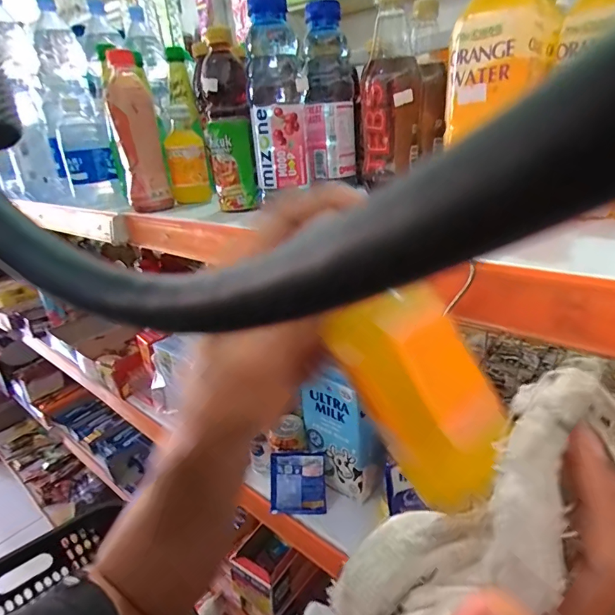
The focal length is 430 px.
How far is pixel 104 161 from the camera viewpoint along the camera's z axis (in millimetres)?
683

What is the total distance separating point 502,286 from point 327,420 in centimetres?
34.5

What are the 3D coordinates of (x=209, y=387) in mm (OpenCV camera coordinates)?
(-40, 33, 175)

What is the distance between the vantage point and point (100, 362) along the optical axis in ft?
2.756

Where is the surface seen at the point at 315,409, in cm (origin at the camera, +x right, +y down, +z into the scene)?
(1.0, 13.4, 56.1)

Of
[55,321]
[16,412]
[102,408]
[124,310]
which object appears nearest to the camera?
[124,310]

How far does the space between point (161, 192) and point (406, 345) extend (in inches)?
18.36

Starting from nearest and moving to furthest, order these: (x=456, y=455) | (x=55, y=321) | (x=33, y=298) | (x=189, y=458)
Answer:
(x=456, y=455)
(x=189, y=458)
(x=55, y=321)
(x=33, y=298)

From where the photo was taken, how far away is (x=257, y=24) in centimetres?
42.8

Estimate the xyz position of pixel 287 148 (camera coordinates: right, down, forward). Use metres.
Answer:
(-0.021, -0.171, 0.458)

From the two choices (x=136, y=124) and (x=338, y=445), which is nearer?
(x=136, y=124)

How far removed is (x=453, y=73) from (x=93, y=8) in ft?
2.703

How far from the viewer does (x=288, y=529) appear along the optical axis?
57.3 cm

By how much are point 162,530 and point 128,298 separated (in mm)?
750

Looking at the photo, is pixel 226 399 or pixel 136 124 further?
pixel 136 124

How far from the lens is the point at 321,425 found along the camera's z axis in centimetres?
56.2

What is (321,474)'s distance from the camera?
57.2 cm

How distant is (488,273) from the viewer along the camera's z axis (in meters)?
0.266

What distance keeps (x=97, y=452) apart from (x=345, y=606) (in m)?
1.194

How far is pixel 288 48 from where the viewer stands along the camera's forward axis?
0.421 metres

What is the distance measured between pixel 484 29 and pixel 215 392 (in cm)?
30.7

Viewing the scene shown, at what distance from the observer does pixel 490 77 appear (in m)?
0.308

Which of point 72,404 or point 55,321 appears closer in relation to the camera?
point 55,321
